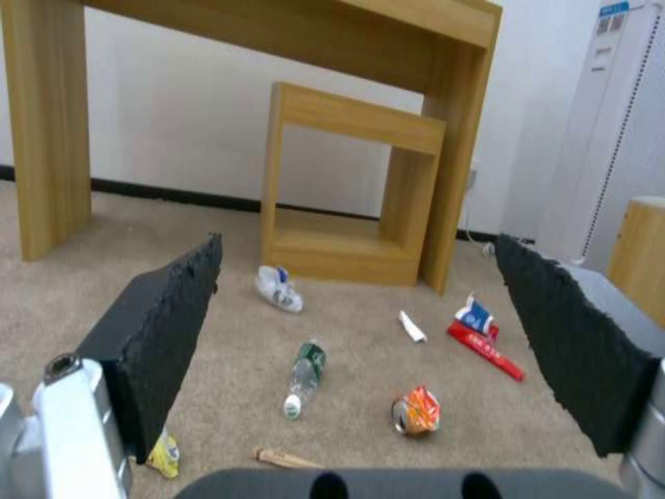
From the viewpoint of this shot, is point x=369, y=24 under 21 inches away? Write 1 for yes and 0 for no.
0
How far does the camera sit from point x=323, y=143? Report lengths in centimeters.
about 167.5 centimeters
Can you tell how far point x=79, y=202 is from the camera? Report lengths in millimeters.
about 1163 millimeters
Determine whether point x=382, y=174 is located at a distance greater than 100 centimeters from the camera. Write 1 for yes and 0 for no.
1
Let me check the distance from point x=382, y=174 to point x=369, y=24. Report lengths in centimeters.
about 65.5 centimeters
